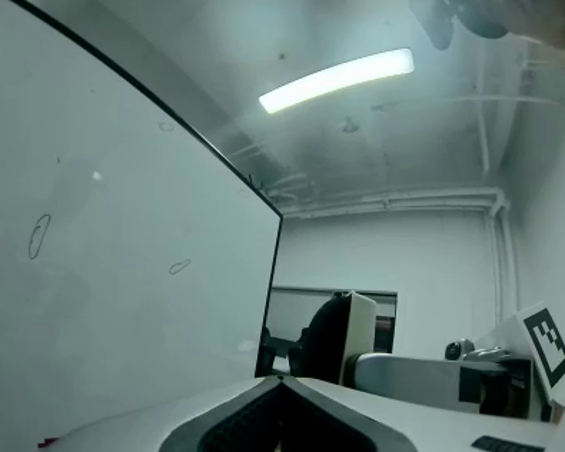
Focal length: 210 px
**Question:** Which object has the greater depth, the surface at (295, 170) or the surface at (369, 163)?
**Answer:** the surface at (295, 170)

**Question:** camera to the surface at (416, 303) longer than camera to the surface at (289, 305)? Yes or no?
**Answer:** no

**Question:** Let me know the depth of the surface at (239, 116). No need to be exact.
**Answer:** 9 feet

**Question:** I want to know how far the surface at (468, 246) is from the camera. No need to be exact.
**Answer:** 7 feet

